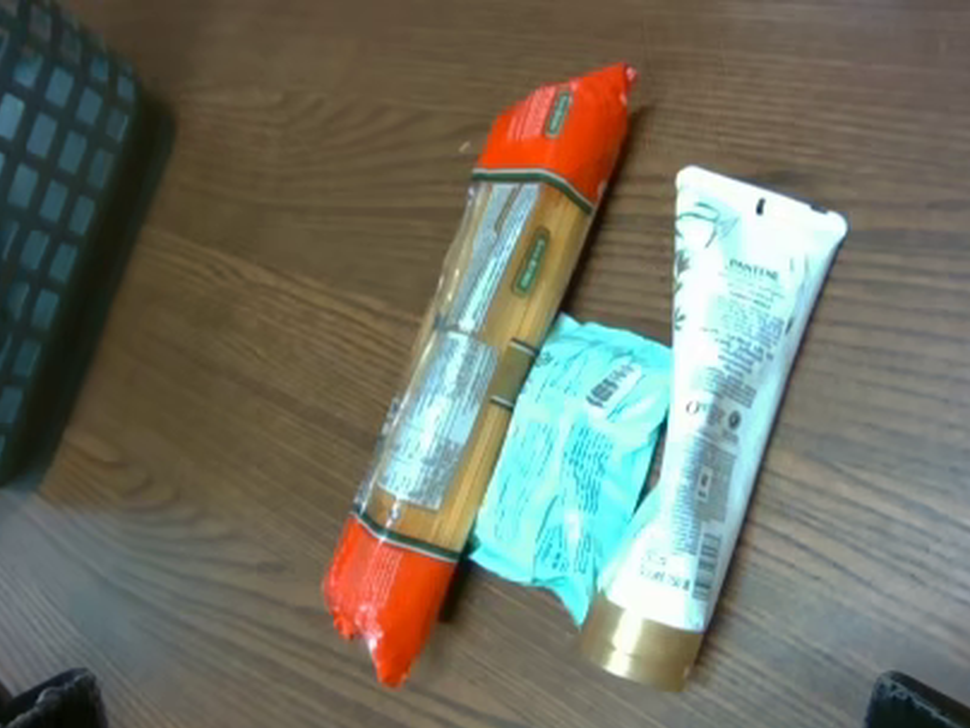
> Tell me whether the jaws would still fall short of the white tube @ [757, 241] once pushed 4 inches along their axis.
Yes
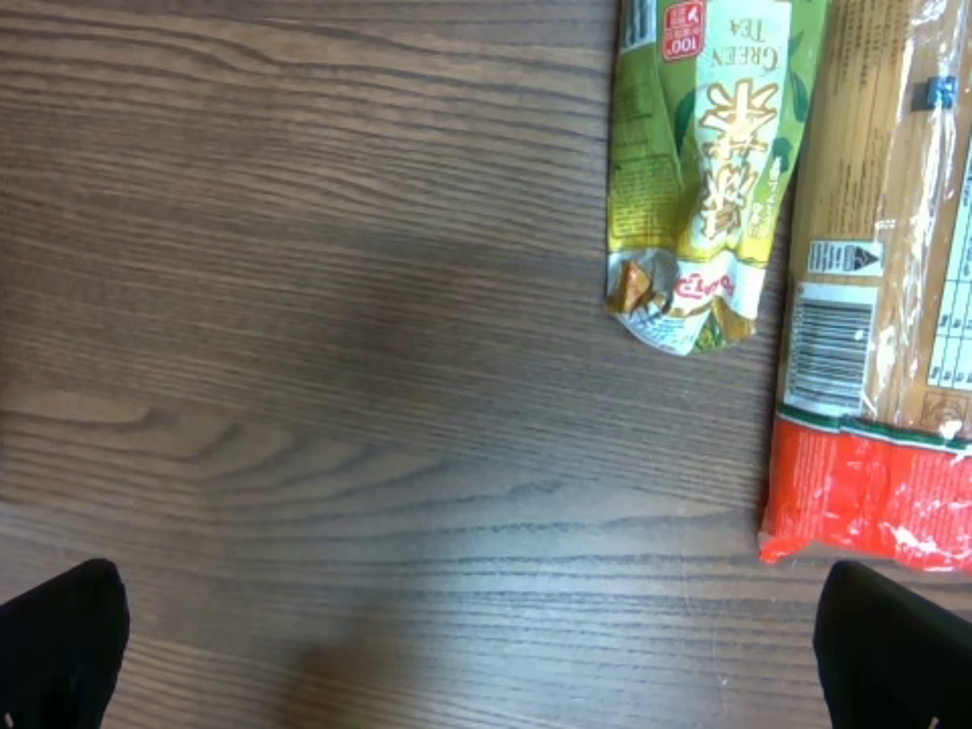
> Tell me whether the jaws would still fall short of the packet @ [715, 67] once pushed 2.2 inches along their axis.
Yes
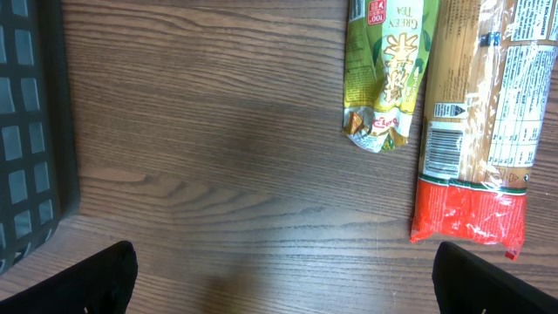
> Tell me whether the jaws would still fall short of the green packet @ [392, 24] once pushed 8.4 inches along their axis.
No
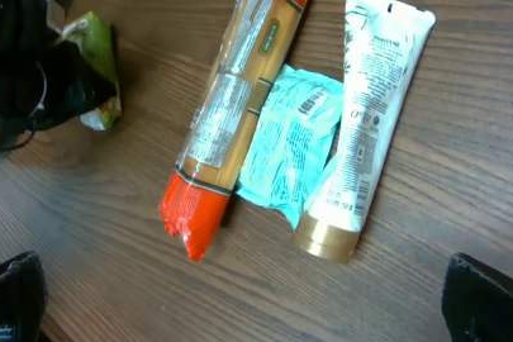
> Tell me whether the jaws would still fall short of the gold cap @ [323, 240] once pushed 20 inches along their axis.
No
